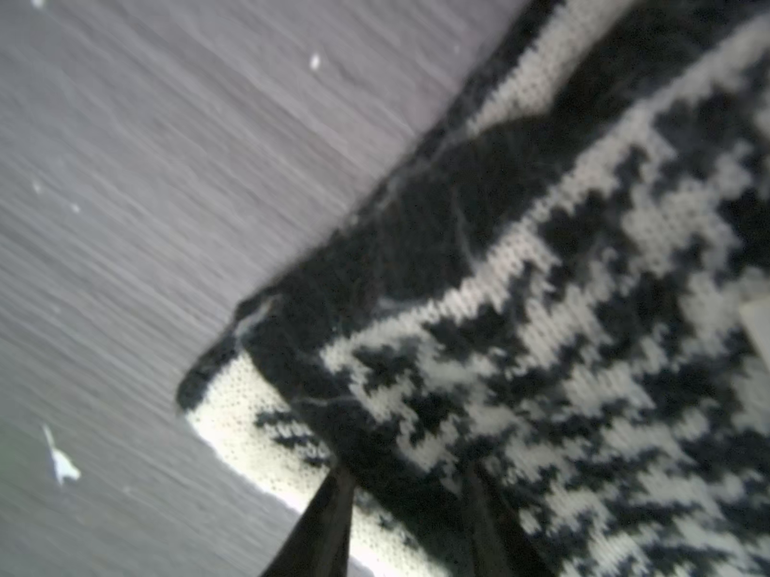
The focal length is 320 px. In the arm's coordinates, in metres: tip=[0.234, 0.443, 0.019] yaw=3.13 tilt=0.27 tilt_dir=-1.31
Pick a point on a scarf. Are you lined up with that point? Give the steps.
Scarf: at (569, 300)
Going straight down, the gripper lands at: (421, 473)
Gap right in the picture ~ 0.034 m
Gap up in the picture ~ 0.051 m
Picture right, in the arm's axes = (cos(yaw), sin(yaw)) = (cos(3.13), sin(3.13)) = (-1.000, 0.012)
Picture up, in the arm's axes = (-sin(yaw), cos(yaw)) = (-0.012, -1.000)
Move = gap right * picture right + gap up * picture up = 0.034 * (-1.000, 0.012) + 0.051 * (-0.012, -1.000) = (-0.035, -0.051) m
Target = tip + move = (0.234, 0.443) + (-0.035, -0.051) = (0.199, 0.392) m
Length of the move = sqrt((-0.035)**2 + (-0.051)**2) = 0.062 m
Lined up (within 0.02 m)? 0.062 >= 0.02, so no
